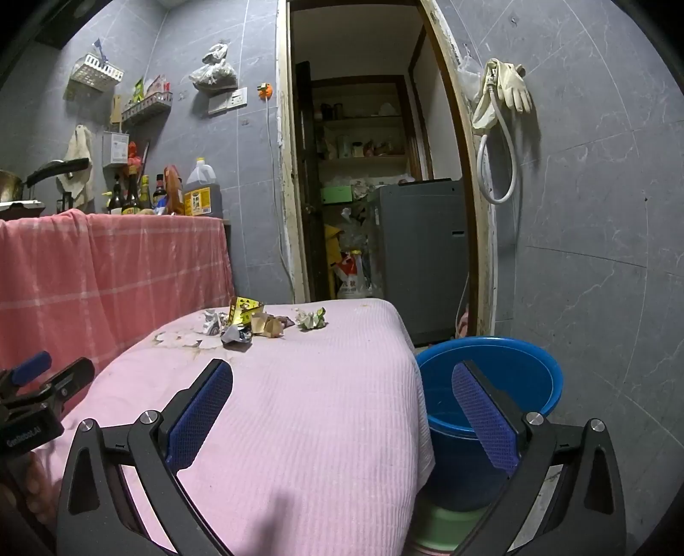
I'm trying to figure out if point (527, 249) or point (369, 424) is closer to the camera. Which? The closer one is point (369, 424).
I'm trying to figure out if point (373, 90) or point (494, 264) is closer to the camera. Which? The closer one is point (494, 264).
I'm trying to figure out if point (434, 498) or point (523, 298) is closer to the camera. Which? The closer one is point (434, 498).
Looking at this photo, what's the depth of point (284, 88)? About 78.7cm from the camera.
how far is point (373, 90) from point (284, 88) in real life Close to 157.0cm.
